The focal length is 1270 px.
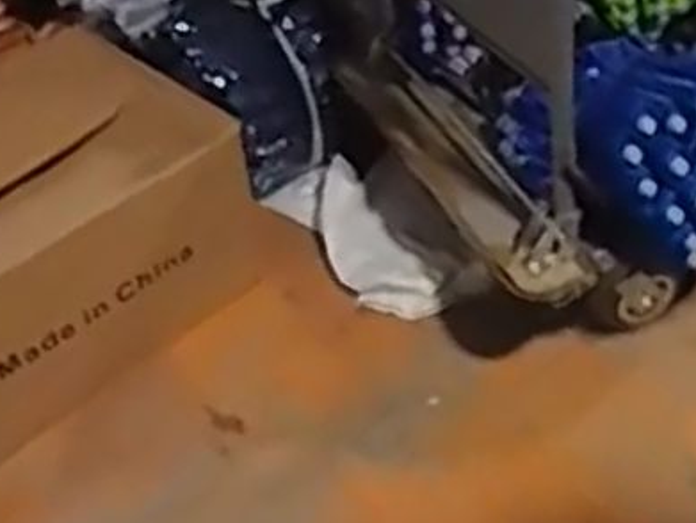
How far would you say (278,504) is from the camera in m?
1.62

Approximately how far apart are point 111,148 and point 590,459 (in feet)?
2.53

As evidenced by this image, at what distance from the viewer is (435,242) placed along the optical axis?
1.93 meters

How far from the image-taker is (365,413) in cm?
170.5

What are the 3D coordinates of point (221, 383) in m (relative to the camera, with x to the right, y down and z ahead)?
(-0.171, 0.165, 1.752)

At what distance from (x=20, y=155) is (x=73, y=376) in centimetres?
36.7

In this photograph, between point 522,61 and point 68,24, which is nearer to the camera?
point 522,61

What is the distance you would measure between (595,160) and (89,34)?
0.86 metres

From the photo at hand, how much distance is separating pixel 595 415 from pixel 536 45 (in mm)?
487

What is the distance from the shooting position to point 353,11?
6.202 ft

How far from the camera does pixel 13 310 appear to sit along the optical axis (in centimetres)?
158.9

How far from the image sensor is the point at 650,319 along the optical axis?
1.74 metres

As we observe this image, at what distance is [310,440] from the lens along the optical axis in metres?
1.69

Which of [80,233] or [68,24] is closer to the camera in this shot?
[80,233]

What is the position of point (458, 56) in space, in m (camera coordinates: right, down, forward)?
(0.153, -0.284, 1.732)

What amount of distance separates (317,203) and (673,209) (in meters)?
0.67

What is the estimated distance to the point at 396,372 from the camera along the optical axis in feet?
5.72

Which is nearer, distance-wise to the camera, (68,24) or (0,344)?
(0,344)

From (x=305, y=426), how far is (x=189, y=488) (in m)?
0.17

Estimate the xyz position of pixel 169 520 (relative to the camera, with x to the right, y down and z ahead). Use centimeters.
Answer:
(-21.9, 31.9, 161.1)

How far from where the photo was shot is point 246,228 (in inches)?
70.25
